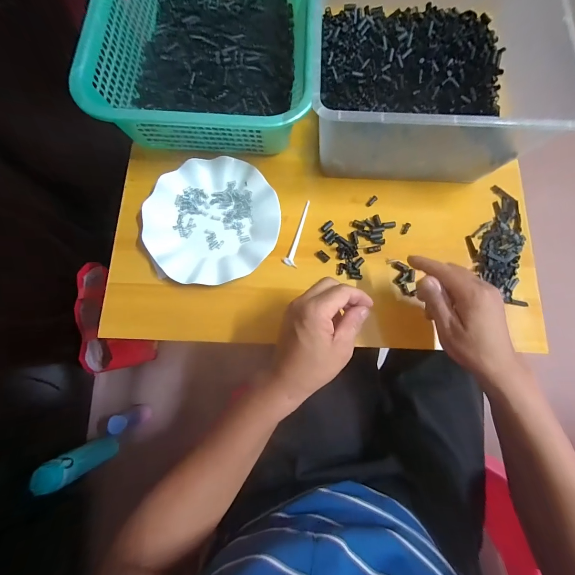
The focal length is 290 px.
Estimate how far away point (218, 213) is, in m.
0.403
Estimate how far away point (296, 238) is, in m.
0.421
